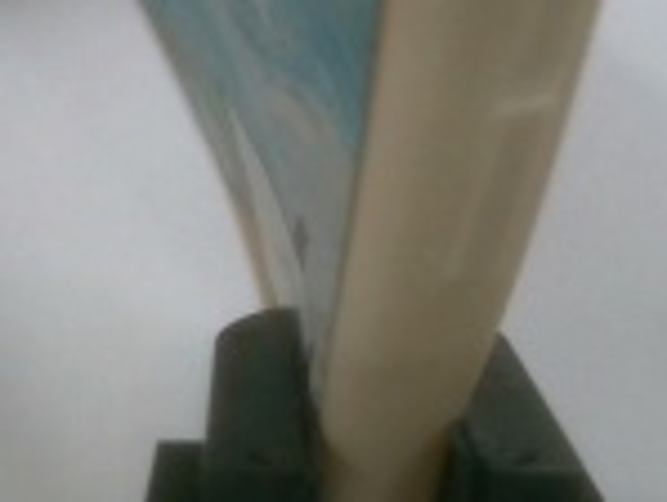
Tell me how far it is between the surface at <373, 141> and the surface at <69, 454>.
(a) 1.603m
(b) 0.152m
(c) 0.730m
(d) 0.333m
(b)
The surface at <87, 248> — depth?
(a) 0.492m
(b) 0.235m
(b)
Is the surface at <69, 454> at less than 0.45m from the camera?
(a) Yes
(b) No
(a)
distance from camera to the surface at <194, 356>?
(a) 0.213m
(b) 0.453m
(a)
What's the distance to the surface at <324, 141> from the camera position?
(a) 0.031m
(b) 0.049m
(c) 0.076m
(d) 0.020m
(c)
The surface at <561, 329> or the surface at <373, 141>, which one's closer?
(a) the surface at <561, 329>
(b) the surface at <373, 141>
(b)
